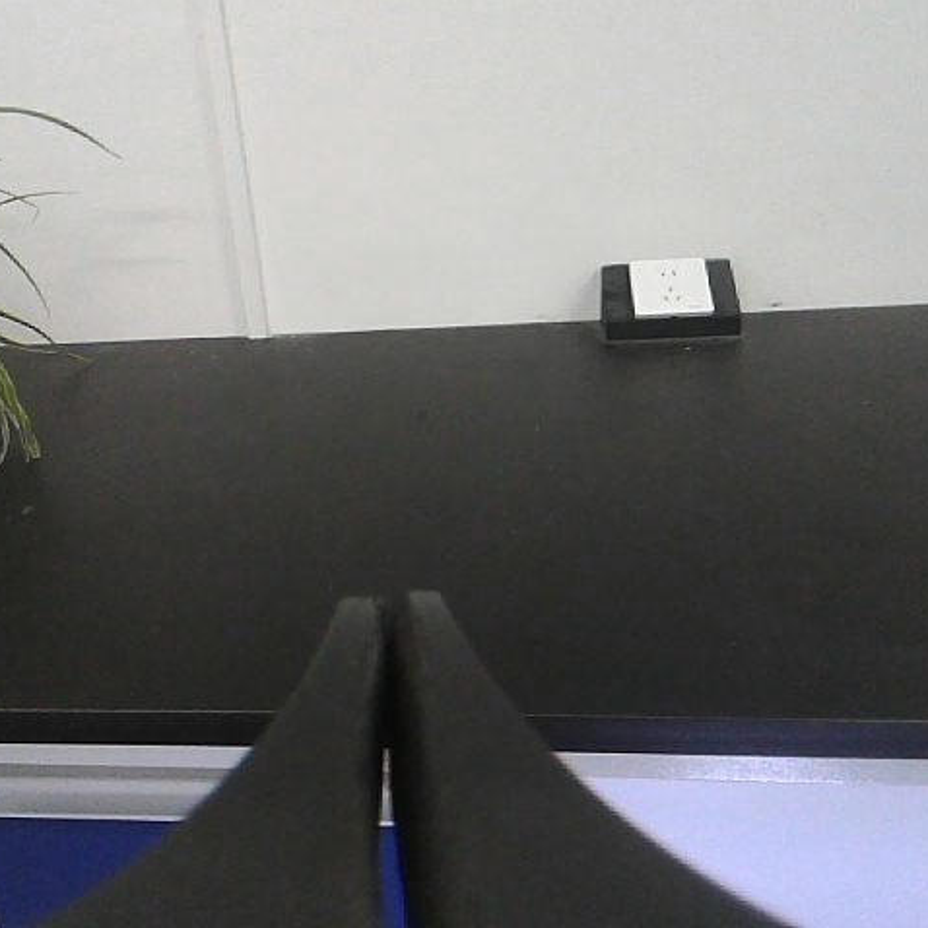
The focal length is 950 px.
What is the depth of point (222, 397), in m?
1.02
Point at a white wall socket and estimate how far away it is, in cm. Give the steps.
Location: (666, 286)
Endpoints: (632, 290), (710, 285)
Apparent size = sqrt((710 - 632)^2 + (290 - 285)^2) = 78 px
True size ≈ 8.6 cm
Distance = focal length * true size / apparent size = 950 * 8.6 / 78 = 104.7 cm
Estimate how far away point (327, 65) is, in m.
1.10
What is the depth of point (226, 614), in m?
0.63
